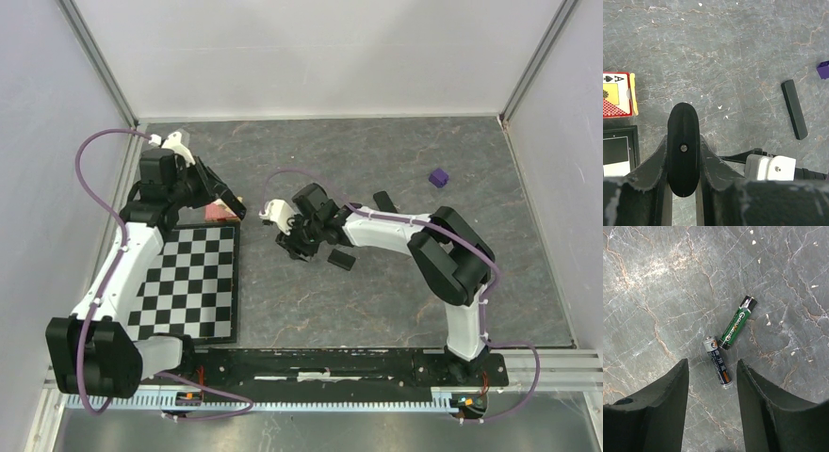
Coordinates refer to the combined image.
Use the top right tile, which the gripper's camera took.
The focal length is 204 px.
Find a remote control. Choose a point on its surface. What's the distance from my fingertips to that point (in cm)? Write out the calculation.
Where the fingertips would meet: pixel (684, 139), depth ≈ 14.9 cm
Remote control: pixel (794, 109), depth ≈ 49.9 cm
Ahead = object depth - fingertip depth = 49.9 - 14.9 = 35.0 cm
Right of the fingertips ≈ 26.7 cm
Down from the fingertips ≈ -2.9 cm
Total distance = sqrt(ahead^2 + right^2 + down^2) = sqrt(35.0^2 + 26.7^2 + (-2.9)^2) = 44.1 cm
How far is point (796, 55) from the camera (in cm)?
53.0
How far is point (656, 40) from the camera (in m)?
0.345
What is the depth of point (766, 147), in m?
0.458
